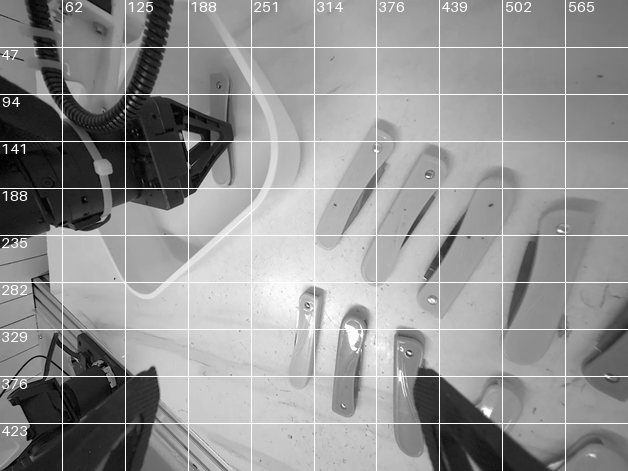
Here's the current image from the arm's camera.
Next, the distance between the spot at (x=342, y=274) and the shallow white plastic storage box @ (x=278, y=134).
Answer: 4.9in
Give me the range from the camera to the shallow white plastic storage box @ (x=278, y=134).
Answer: 6.8in
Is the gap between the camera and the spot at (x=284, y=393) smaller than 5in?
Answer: no
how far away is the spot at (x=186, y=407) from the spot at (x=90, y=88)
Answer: 15.4in
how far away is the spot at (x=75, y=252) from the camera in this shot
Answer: 16.9in
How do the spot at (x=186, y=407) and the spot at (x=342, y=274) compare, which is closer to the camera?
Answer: the spot at (x=342, y=274)
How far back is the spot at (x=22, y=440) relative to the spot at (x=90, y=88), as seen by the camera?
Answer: 5.5in
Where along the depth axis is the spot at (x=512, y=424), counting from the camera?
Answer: 8.1in
